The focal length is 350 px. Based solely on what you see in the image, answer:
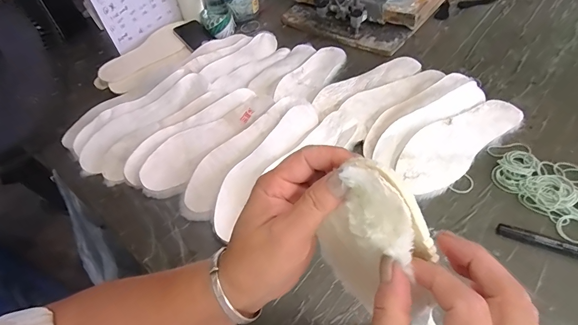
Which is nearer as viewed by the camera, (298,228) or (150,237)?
(298,228)

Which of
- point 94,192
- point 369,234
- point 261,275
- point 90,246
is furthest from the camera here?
point 90,246

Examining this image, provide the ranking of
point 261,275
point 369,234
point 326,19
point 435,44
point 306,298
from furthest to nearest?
1. point 326,19
2. point 435,44
3. point 306,298
4. point 261,275
5. point 369,234

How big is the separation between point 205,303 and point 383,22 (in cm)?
80.3

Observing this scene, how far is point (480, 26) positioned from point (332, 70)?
1.274 feet

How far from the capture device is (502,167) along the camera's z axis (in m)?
0.552

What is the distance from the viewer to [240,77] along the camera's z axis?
0.778 meters

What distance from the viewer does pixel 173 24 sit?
3.035 feet

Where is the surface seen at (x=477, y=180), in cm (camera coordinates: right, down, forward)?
(30.1, 2.9, 55.0)

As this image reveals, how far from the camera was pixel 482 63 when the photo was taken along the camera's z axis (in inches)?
29.10

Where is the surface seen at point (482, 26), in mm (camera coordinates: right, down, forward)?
(462, -325, 825)

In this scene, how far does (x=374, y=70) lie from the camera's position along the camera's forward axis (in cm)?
74.8

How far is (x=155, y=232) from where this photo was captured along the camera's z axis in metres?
0.554

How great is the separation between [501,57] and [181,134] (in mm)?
690

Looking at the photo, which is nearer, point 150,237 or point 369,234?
point 369,234

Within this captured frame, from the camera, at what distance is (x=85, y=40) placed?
1014 millimetres

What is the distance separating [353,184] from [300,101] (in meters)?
0.473

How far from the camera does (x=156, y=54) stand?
863mm

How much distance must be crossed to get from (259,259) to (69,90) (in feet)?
2.656

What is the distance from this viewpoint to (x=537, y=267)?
0.449 meters

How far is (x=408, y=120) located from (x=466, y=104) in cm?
12.3

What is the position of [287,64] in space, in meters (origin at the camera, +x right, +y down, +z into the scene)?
(-0.003, -0.225, 0.790)

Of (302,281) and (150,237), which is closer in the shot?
(302,281)
